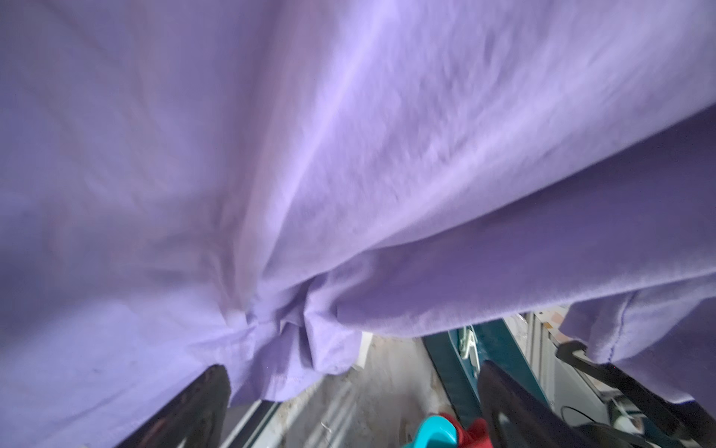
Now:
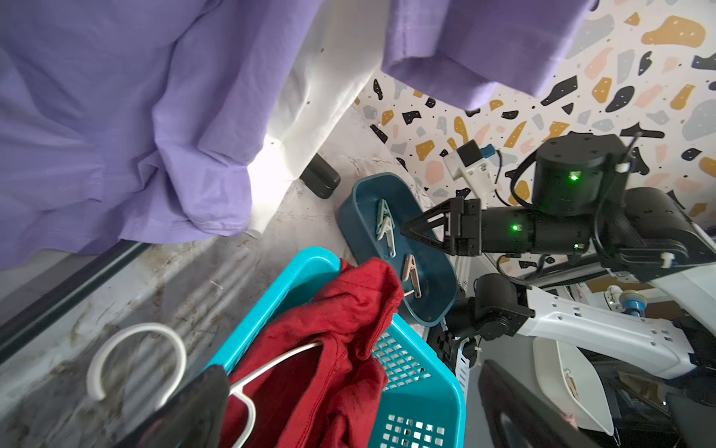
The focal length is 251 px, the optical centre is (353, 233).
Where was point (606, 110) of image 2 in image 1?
out of view
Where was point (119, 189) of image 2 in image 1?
[260, 338]
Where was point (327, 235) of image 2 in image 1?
[415, 357]
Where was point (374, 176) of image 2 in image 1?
hidden
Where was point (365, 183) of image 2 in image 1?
hidden
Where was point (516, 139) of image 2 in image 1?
hidden
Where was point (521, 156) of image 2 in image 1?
hidden
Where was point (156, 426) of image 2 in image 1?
on the gripper
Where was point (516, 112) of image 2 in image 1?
hidden
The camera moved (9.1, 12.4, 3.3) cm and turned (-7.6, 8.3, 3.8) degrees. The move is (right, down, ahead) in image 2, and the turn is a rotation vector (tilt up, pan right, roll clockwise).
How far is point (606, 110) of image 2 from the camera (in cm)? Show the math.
Match in image 1: out of view, so can't triangulate
Estimated depth ≈ 47.9 cm
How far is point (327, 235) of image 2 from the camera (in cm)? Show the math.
Match in image 1: (415, 357)
Lens distortion: small, but non-square pixels can throw off triangulation
Estimated depth ≈ 40.4 cm
